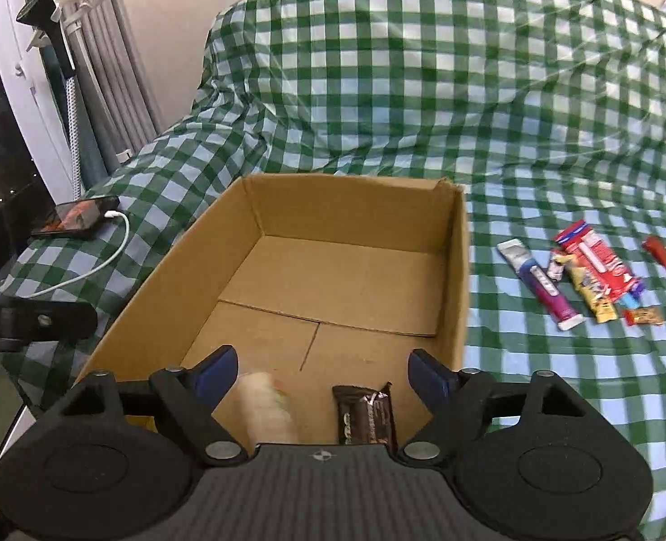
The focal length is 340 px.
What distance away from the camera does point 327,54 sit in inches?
21.67

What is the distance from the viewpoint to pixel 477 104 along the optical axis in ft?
1.694

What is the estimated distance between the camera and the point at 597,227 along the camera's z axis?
425 millimetres

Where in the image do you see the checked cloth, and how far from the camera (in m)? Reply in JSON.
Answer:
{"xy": [417, 84], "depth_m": 0.536}

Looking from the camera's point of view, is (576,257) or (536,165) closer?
(576,257)

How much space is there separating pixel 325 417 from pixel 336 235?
0.785 feet

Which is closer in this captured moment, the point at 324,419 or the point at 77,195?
the point at 324,419

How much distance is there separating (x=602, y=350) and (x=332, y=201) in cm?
37.6

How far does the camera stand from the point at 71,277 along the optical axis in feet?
0.986

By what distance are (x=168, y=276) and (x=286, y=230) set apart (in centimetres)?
19.0

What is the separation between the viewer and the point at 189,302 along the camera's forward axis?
13.71 inches

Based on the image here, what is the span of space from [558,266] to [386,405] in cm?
31.2

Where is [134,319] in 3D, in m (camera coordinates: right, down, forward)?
(-0.184, 0.046, 0.273)

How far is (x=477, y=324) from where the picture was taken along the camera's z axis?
0.357 metres

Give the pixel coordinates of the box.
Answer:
(455, 259)

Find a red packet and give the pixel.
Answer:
(663, 253)

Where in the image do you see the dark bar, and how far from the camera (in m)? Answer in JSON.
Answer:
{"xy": [365, 415], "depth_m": 0.256}

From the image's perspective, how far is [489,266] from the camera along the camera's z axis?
1.366 feet

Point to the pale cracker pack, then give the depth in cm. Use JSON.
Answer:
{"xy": [266, 406], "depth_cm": 26.3}

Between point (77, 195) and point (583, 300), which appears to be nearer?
point (583, 300)

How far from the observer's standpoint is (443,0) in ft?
1.442

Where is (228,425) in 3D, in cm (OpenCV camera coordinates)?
(-9.6, 14.4, 28.1)
